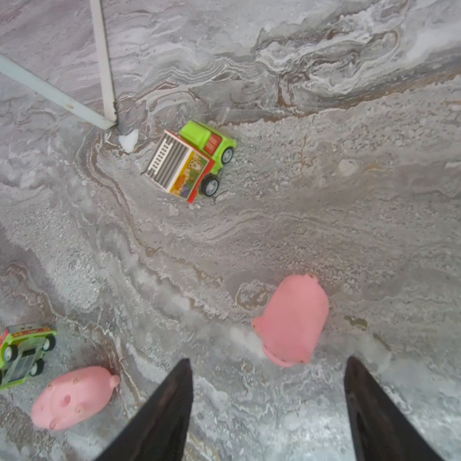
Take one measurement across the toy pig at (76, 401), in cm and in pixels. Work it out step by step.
Actual size ≈ 3.1 cm
Opposite edges: (63, 375), (85, 419)
Apparent size = √((85 - 63)² + (419 - 375)²) = 49 px
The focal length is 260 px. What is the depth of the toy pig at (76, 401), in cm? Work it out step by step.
Depth = focal length × actual size / apparent size = 260 × 3.1 / 49 = 16.4 cm
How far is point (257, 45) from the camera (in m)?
0.187
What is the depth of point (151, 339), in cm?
18.5
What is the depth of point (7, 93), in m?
0.291
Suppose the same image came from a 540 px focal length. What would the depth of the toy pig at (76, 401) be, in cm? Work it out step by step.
Depth = focal length × actual size / apparent size = 540 × 3.1 / 49 = 34.2 cm
